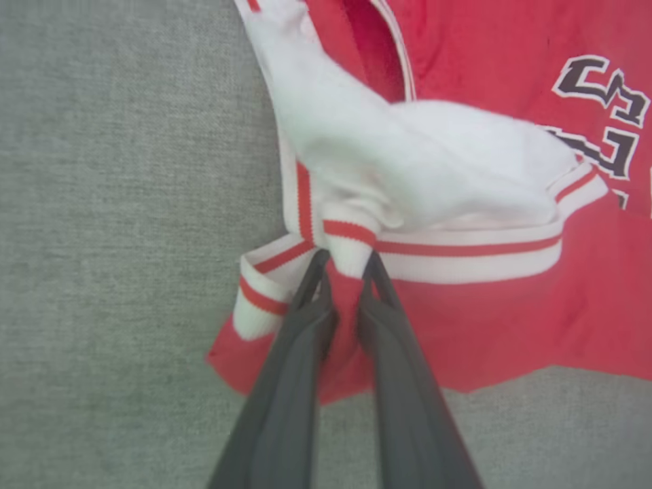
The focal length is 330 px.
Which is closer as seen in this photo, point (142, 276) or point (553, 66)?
point (142, 276)

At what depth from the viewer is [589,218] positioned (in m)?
0.14

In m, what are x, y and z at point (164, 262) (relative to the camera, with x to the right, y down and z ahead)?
(-0.053, 0.006, 0.115)

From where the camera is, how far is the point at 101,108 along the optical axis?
114 mm

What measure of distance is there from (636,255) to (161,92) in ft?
0.75

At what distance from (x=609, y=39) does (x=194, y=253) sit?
0.742ft

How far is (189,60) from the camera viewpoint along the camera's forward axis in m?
0.12

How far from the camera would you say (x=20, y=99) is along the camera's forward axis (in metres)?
0.11

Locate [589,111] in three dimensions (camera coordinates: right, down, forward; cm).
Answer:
(12.9, -6.5, 14.6)

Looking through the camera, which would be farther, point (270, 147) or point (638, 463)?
point (638, 463)

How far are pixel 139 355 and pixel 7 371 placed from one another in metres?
0.04

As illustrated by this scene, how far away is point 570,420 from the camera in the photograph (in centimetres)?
15.0

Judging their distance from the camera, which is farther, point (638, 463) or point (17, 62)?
point (638, 463)

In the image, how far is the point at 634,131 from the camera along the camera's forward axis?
0.511 ft

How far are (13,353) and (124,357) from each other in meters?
0.03

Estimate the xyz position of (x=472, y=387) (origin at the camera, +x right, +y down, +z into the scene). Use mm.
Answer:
(62, 61, 137)

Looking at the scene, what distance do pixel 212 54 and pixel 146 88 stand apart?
0.03m

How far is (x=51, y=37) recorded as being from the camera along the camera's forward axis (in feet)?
0.37

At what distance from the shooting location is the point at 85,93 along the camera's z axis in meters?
0.11

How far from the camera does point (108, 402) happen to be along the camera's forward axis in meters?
0.11
